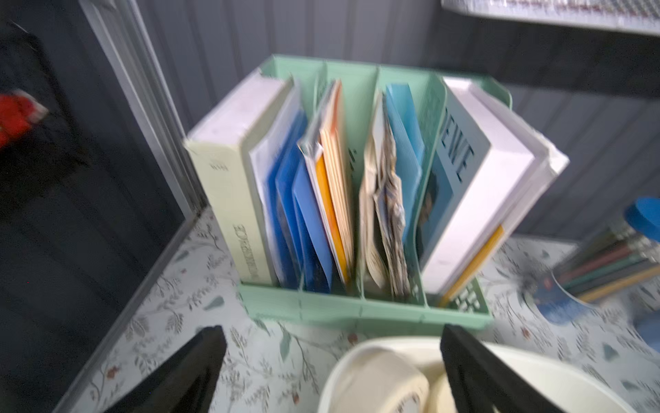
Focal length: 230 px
What's the sideways correction so the jaws line up with the mint-green file holder at pixel x=358, y=311?
Answer: right 3.9cm
Before grasping the tape roll at pixel x=388, y=384, does the gripper need to go left? Reply YES or NO.
Answer: NO
Given the gripper's current pointing direction, how far ahead of the fingertips is the mint-green file holder at pixel x=358, y=311?
Answer: around 15.1cm
How far must the jaws travel forward to reach the level of the tape roll at pixel x=388, y=384?
Answer: around 6.8cm
Where does the tape roll at pixel x=388, y=384 lie vertically with respect to the gripper's line of approach, according to the wrist camera?
Answer: down 16.4cm
